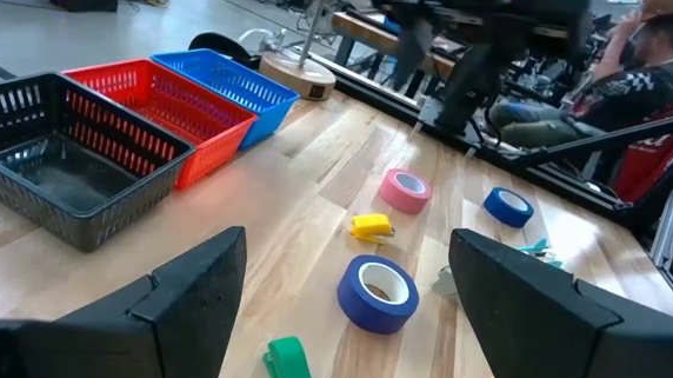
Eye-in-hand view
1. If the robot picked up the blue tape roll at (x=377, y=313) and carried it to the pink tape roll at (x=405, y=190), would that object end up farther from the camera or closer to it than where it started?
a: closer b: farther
b
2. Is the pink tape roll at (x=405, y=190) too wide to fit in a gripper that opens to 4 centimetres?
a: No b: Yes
b
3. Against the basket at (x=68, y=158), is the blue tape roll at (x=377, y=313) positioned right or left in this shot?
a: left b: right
b
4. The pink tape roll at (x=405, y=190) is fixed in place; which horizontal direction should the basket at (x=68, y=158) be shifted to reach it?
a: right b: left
a
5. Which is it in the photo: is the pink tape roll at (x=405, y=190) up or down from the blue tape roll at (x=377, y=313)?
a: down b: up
b
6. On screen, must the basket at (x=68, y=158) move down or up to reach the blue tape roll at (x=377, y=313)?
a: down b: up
a
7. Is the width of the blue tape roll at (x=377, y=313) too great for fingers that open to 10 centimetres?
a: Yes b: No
b
